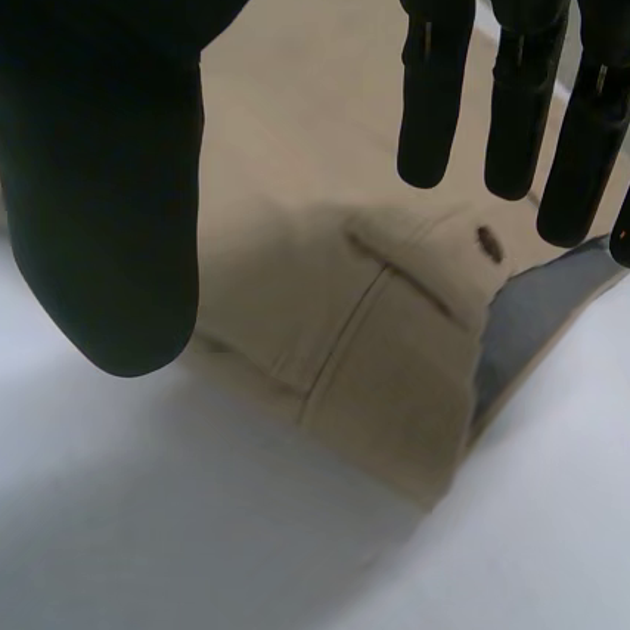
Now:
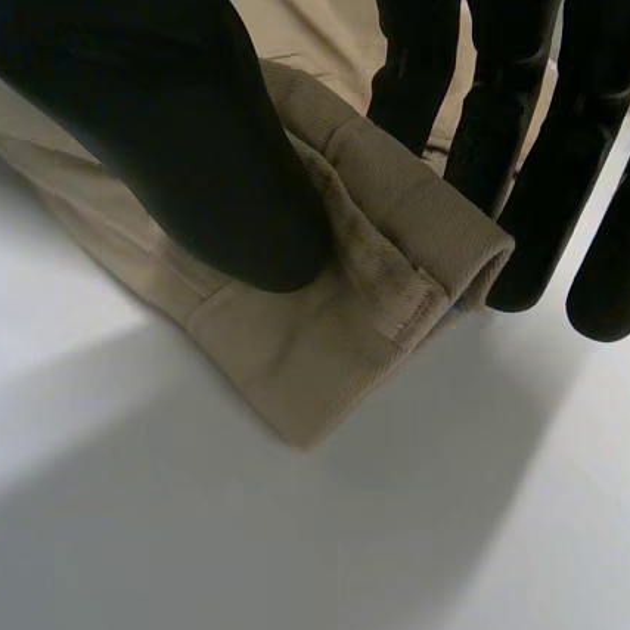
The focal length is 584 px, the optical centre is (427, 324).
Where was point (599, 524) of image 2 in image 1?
out of view
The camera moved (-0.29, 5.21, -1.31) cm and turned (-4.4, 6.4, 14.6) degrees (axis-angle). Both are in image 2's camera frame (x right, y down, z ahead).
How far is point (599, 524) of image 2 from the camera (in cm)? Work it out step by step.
In image 1: out of view, so can't triangulate
Estimated depth ≈ 16.5 cm
